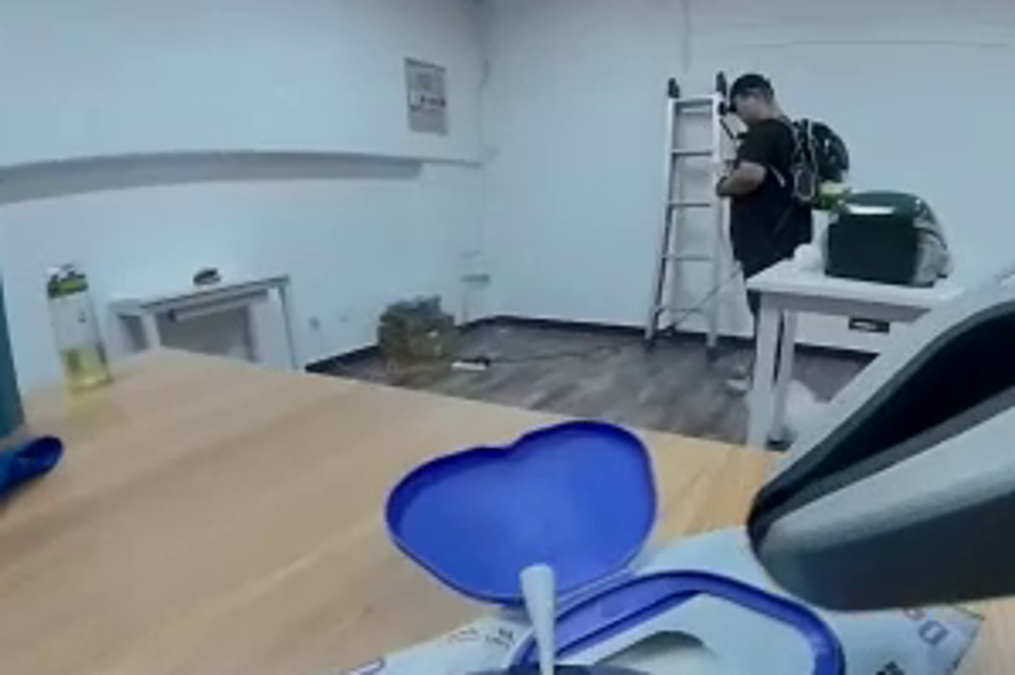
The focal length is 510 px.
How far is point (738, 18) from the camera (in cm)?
280.4
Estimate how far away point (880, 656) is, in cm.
13.4
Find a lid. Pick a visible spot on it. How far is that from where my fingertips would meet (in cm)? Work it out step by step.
Where the fingertips would meet: pixel (577, 650), depth ≈ 11.0 cm
Lid: pixel (565, 500), depth ≈ 19.6 cm
Forward = object depth - fingertip depth = 19.6 - 11.0 = 8.6 cm
Right of the fingertips ≈ 0.1 cm
Down from the fingertips ≈ -2.0 cm
Distance = sqrt(forward^2 + right^2 + down^2) = sqrt(8.6^2 + 0.1^2 + (-2.0)^2) = 8.8 cm
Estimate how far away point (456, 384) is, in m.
2.960
